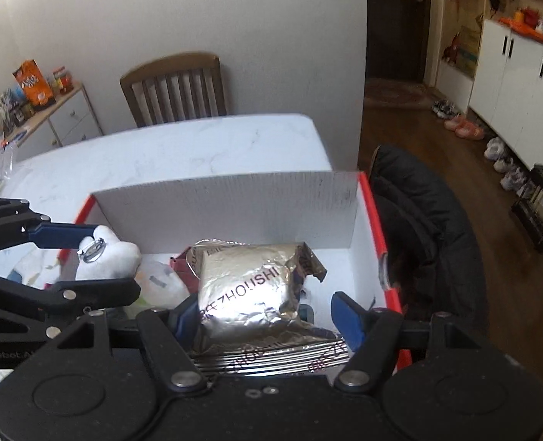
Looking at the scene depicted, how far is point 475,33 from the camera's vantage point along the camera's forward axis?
143.4 cm

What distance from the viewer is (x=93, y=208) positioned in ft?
0.86

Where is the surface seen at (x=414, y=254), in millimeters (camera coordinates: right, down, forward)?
(164, 38, 297)

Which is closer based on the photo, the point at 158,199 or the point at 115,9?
the point at 158,199

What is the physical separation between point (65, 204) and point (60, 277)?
311mm

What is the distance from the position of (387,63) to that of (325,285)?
2.82 meters

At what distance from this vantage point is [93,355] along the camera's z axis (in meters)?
0.05

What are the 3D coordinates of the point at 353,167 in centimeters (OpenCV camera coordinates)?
(43.1, -27.9, 144.9)

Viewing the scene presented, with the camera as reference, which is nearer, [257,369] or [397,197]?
[257,369]

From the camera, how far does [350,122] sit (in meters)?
1.25

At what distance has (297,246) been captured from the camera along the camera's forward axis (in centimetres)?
13.5

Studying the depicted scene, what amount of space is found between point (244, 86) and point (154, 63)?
1.307 feet

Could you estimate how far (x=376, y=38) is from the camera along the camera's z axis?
214.8cm

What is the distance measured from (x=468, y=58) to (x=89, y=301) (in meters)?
2.65

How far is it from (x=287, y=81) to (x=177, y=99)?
0.48m

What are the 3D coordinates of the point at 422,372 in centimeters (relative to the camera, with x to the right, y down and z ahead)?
(3.5, 3.5, 5.2)

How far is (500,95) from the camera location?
1369 mm

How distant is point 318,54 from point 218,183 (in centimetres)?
101.8

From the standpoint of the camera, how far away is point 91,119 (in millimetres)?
1146

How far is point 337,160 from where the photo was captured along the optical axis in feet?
4.63

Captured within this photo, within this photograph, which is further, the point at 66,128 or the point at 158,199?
the point at 66,128

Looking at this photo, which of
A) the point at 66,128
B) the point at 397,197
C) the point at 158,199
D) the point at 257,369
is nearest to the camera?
the point at 257,369

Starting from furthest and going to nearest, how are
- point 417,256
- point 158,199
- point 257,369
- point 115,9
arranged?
point 115,9
point 417,256
point 158,199
point 257,369
